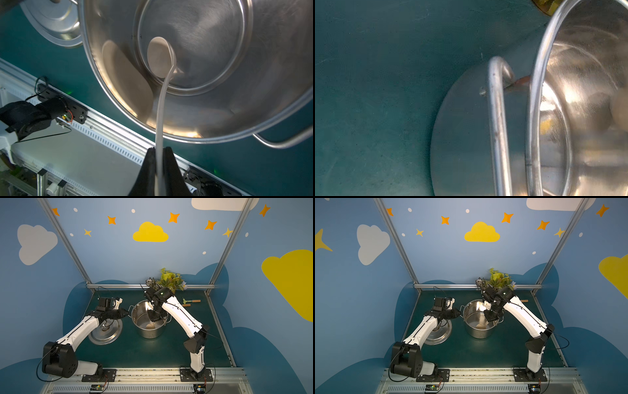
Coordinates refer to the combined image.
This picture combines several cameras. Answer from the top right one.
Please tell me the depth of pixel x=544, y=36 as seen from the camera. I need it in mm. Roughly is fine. 128
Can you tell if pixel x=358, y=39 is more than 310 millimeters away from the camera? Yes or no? no
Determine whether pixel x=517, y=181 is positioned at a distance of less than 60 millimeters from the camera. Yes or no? no
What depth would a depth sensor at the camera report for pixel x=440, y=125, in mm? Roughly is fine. 232
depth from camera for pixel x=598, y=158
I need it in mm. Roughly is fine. 303
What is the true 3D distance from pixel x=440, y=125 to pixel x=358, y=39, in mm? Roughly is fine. 108
